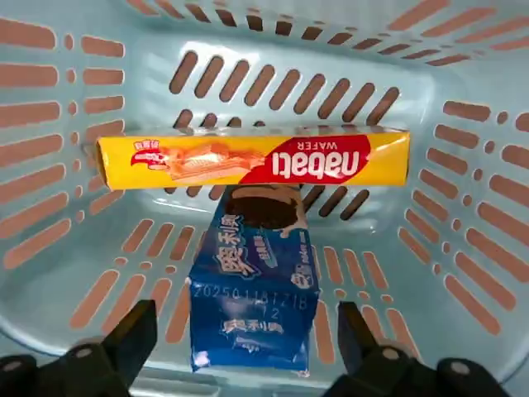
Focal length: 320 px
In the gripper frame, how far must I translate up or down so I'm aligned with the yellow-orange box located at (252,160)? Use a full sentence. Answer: In the tool frame, the vertical correction needed to align with the yellow-orange box located at (252,160) is 7.1cm up.
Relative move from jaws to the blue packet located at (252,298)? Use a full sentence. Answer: Using the gripper's own axes, the move from the fingertips to the blue packet located at (252,298) is 0.2cm right, 1.0cm up and 1.2cm back.
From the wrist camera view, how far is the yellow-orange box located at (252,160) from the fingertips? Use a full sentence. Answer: The Euclidean distance from the gripper fingertips to the yellow-orange box located at (252,160) is 8.8cm.
